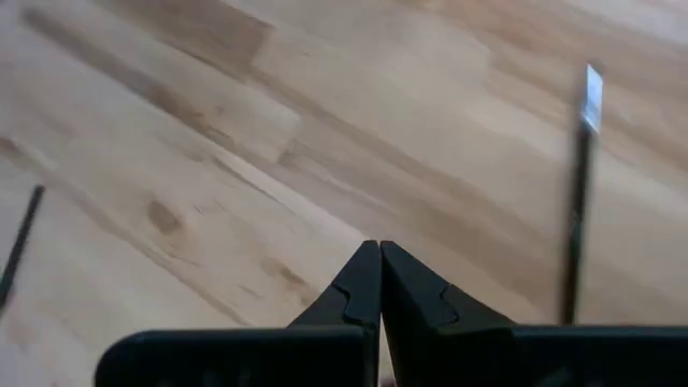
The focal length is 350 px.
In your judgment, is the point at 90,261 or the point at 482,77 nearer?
the point at 482,77

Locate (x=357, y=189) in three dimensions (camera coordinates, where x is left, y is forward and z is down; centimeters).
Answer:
(-0.4, 20.9, -0.3)

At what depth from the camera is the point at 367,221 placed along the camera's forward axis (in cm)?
20.6

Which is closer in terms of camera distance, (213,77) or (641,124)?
(641,124)

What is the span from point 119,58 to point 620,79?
1.075 ft

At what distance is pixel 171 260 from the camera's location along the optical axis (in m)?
0.241

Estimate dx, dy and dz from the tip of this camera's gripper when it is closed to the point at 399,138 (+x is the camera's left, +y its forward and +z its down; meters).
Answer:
(-0.018, 0.095, -0.051)

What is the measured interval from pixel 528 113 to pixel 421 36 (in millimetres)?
75

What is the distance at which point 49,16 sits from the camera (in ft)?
0.927

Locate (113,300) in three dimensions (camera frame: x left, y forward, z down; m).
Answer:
(0.173, 0.252, 0.077)

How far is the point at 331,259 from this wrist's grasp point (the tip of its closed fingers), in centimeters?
10.6

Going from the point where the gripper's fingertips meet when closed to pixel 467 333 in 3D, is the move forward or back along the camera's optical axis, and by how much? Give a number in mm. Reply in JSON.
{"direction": "back", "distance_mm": 54}

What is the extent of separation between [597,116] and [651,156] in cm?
3.2

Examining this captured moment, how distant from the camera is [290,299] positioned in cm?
21.6

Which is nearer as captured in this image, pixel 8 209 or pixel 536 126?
pixel 536 126

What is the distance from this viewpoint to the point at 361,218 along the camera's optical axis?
20.7cm

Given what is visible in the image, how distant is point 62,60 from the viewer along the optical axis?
0.277 metres

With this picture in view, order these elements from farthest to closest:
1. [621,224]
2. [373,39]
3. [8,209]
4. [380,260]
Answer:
[8,209] > [373,39] > [621,224] > [380,260]

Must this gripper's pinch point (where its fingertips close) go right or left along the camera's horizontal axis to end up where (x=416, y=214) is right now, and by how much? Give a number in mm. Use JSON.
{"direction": "right", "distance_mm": 27}

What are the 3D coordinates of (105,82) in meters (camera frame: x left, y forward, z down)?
(0.188, 0.264, -0.086)

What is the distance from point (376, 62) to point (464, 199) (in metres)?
0.096

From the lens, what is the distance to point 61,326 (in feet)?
0.862

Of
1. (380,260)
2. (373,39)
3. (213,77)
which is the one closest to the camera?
(380,260)

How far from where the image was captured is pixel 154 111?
25.1 cm

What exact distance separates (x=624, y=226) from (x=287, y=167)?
0.611 ft

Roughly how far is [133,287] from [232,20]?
20.0 centimetres

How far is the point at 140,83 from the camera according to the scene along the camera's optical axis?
0.256 metres
